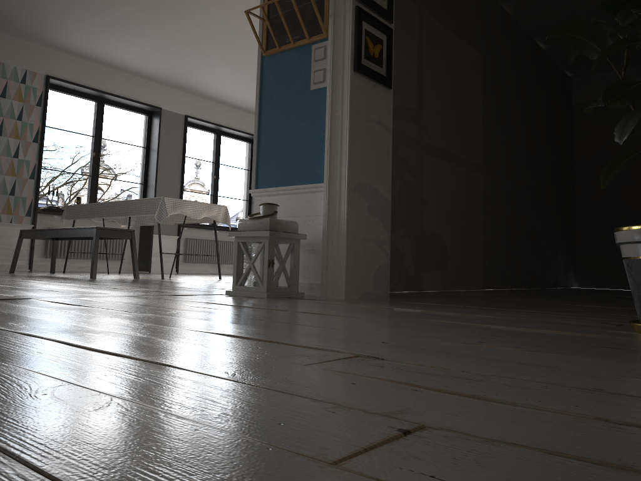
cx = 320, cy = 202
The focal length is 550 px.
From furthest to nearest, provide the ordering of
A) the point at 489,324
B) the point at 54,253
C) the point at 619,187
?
the point at 619,187
the point at 54,253
the point at 489,324

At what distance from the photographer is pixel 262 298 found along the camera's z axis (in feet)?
8.71

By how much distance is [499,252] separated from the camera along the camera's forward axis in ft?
18.1

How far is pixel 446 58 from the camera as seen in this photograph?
479 centimetres

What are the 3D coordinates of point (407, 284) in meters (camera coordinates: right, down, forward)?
(0.64, 0.60, 4.09)

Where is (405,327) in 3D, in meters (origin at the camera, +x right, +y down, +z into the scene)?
(0.23, 0.34, 1.51)

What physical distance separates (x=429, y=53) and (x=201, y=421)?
4.36 metres

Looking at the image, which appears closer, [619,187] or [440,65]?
[440,65]

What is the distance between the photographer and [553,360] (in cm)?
100

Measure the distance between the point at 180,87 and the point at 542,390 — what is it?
8936 millimetres

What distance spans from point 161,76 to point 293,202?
623 cm

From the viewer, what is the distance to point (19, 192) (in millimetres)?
7139

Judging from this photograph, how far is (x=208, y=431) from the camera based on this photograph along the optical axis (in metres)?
0.50

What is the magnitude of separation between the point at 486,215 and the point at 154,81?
581cm

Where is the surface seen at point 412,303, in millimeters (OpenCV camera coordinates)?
(443, 483, 2656)

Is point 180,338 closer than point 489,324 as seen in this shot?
Yes

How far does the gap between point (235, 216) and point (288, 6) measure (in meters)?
48.9

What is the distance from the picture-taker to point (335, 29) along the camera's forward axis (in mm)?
2952

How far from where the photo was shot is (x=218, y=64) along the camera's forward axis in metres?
7.90

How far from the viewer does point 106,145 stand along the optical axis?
41.7m

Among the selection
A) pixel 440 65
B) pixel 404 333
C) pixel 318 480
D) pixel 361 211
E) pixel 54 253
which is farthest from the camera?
pixel 54 253

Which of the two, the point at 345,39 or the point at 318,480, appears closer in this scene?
the point at 318,480

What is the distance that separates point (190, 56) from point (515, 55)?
424 centimetres
